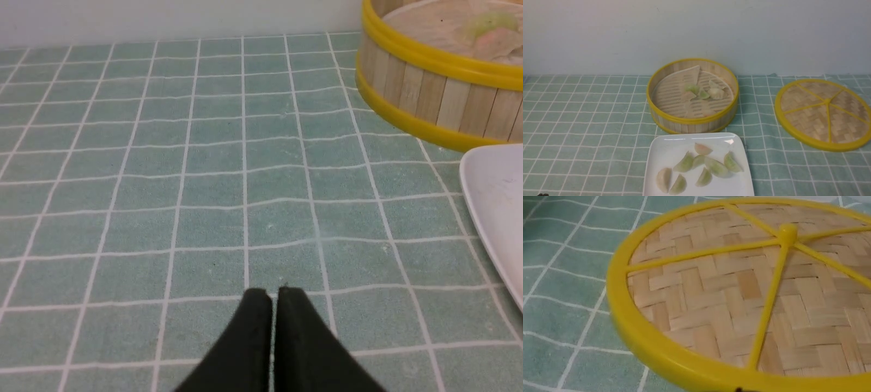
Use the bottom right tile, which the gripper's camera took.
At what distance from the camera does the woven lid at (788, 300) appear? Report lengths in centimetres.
Maybe 37.5 centimetres.

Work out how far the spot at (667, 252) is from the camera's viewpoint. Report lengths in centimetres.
It's roughly 43.5 centimetres from the lens.

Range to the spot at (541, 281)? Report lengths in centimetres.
I'd estimate 43.4 centimetres.

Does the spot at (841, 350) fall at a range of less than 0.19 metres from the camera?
no

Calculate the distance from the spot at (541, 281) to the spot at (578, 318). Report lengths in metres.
approx 0.053 metres

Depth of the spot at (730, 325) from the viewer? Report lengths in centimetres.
It's about 36.2 centimetres away.

